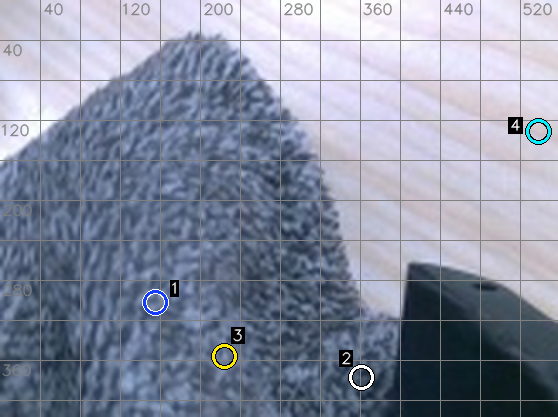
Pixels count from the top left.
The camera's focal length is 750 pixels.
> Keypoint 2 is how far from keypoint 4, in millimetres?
96 mm
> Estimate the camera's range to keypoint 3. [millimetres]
98 mm
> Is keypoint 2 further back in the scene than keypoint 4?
nope
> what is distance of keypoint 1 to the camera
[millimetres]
99 mm
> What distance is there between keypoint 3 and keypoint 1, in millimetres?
12 mm
